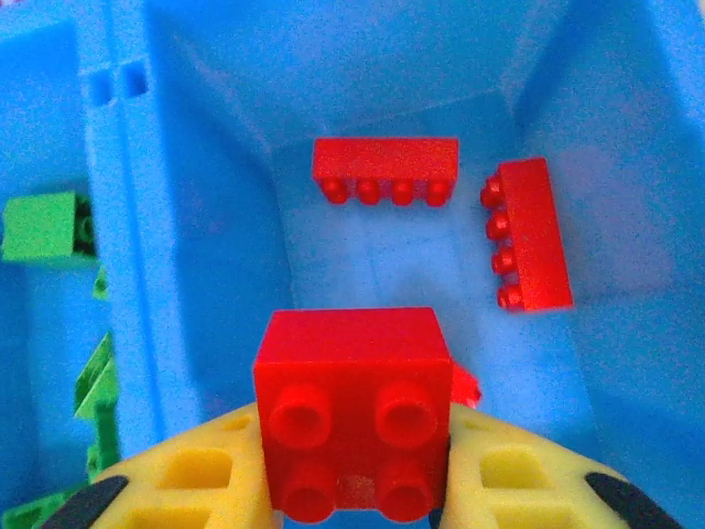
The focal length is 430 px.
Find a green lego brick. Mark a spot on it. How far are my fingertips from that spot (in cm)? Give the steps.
Where the fingertips would meet: at (354, 429), depth ≈ 9.3 cm
Green lego brick: at (47, 226), depth ≈ 20.7 cm
Forward = object depth - fingertip depth = 20.7 - 9.3 = 11.4 cm
Right of the fingertips ≈ -14.6 cm
Down from the fingertips ≈ -5.4 cm
Distance = sqrt(forward^2 + right^2 + down^2) = sqrt(11.4^2 + (-14.6)^2 + (-5.4)^2) = 19.3 cm
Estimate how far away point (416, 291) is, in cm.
21.1
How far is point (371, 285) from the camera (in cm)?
21.4
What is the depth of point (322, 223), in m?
0.221
